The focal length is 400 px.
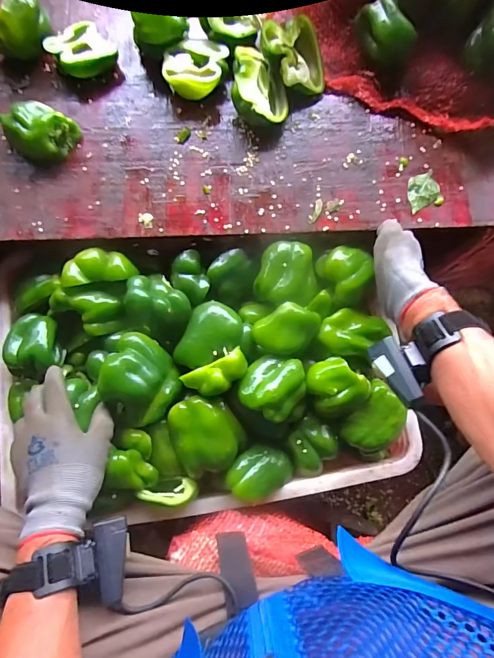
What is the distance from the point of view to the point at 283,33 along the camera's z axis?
0.479 meters

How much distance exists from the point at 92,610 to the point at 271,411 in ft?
0.811

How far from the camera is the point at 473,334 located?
0.344m

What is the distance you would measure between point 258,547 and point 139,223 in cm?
40.3

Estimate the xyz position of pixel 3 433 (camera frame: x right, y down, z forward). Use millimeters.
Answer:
(-299, 129, 485)

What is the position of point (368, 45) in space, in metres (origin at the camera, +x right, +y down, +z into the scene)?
(0.155, -0.362, 0.504)

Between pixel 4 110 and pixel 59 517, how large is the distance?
489mm

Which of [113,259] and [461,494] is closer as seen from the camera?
[461,494]

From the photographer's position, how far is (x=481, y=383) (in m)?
0.318

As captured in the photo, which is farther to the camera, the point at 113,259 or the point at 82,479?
the point at 113,259

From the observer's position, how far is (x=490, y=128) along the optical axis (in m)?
0.508

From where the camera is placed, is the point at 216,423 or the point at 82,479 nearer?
the point at 82,479

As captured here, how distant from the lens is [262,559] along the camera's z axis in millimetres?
447

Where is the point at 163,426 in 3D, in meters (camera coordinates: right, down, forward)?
(-0.098, 0.115, 0.468)

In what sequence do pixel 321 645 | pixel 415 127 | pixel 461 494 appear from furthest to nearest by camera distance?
pixel 415 127, pixel 461 494, pixel 321 645

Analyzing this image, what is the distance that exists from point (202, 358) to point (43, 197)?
279 millimetres

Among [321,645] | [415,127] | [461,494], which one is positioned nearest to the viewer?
[321,645]

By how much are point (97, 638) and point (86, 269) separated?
368 millimetres

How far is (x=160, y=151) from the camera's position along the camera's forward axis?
1.644ft

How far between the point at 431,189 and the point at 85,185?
0.430 m

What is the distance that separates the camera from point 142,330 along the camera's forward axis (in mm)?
464

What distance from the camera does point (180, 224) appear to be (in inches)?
18.82

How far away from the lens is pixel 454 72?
506mm
